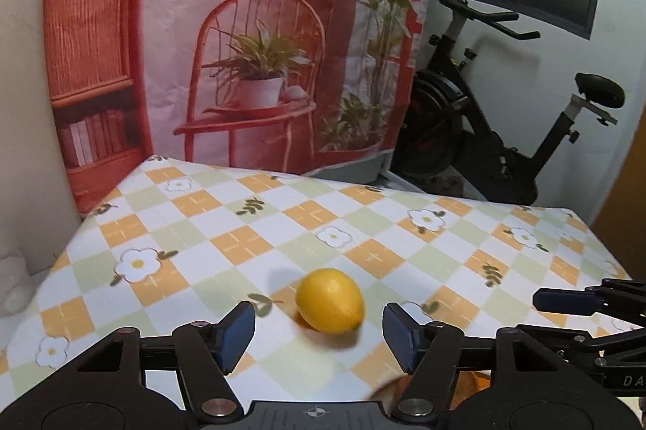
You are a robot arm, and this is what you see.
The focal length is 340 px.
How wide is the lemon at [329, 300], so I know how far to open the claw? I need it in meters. 0.055 meters wide.
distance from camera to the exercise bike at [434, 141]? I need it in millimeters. The depth is 1363 millimeters.
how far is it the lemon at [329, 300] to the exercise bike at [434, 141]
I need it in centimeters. My estimate is 127.7 centimeters.
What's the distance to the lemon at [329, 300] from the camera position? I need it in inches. Estimated at 10.9 inches.
